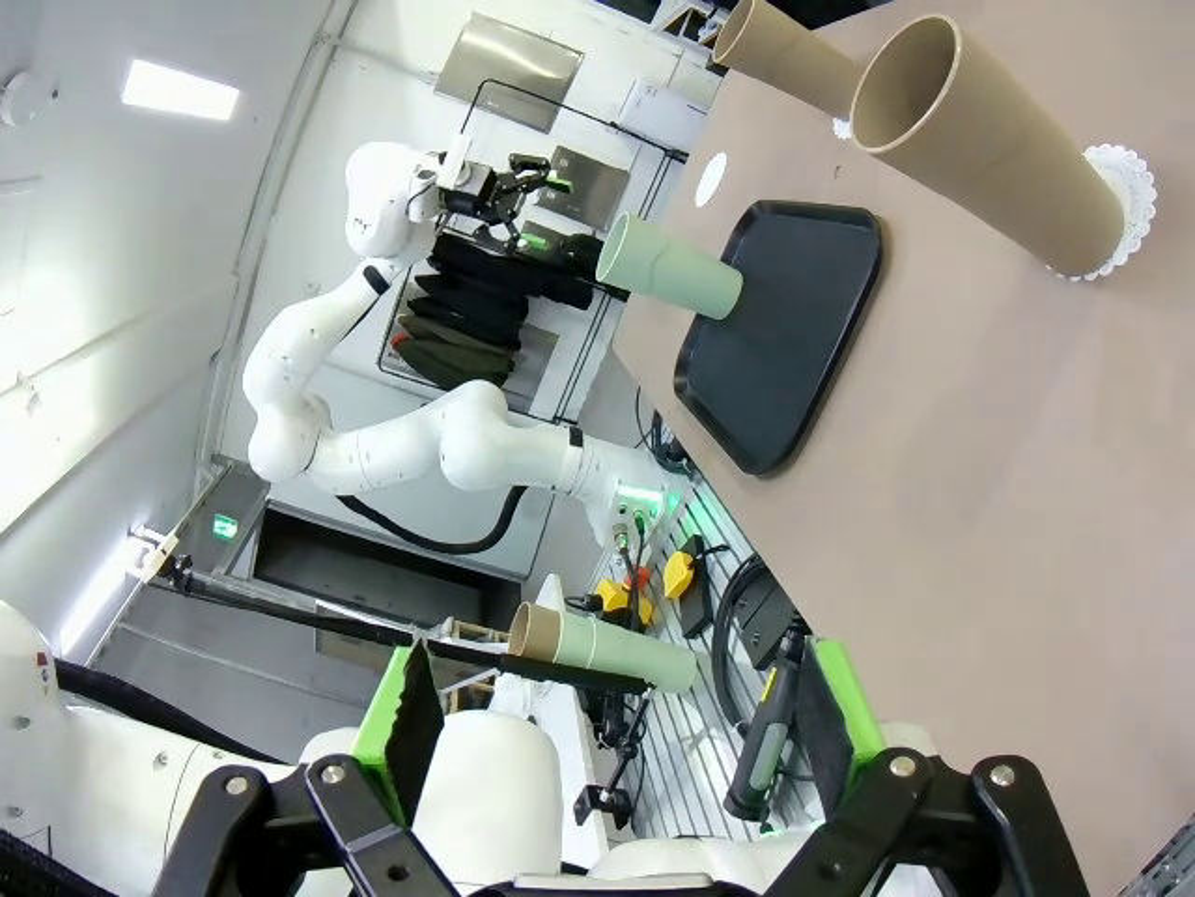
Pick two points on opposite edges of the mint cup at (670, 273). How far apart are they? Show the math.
Real size ≈ 7.1 cm
Edges: (660, 299), (683, 241)
Apparent size = √((683 - 660)² + (299 - 241)²) = 62 px
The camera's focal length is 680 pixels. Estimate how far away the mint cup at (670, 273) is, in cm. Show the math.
Distance from the camera = focal length × real size / apparent size = 680 × 7.1 / 62 = 77.9 cm
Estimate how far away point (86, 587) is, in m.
2.936
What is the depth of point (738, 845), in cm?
44.9
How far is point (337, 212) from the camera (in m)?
4.013
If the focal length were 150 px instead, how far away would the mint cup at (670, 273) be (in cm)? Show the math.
Distance from the camera = focal length × real size / apparent size = 150 × 7.1 / 62 = 17.2 cm
